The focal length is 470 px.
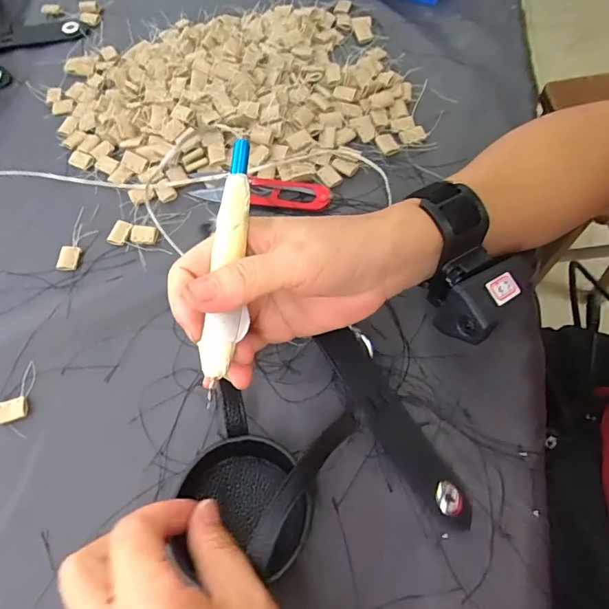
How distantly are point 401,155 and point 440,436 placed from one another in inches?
9.11

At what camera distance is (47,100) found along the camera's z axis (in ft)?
1.46

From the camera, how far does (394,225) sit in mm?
257

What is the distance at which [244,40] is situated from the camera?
0.44 metres

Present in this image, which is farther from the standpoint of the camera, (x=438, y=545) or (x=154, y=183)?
(x=154, y=183)

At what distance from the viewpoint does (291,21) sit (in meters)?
0.46

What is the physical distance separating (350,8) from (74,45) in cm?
28.5

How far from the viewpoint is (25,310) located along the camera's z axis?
351mm

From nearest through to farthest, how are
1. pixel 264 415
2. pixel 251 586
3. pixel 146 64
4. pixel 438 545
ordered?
pixel 251 586
pixel 438 545
pixel 264 415
pixel 146 64

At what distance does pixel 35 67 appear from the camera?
475 millimetres

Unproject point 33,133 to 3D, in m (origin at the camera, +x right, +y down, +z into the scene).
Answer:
(-0.253, -0.159, 0.437)

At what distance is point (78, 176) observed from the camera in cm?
40.6

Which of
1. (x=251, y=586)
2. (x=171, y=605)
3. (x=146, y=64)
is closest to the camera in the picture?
(x=171, y=605)

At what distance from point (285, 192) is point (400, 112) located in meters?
0.13

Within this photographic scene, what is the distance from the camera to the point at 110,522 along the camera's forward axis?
0.946 ft

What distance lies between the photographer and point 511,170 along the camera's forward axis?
29.9cm

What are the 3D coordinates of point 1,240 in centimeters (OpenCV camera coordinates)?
(-24.5, -5.2, 37.9)

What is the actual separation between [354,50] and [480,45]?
0.398ft

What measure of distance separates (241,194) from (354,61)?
10.44 inches

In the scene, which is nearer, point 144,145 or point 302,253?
point 302,253

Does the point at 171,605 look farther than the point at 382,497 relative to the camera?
No

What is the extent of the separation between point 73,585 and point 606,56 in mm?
1837

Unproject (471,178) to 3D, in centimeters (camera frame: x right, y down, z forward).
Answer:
(10.3, -7.8, 29.0)
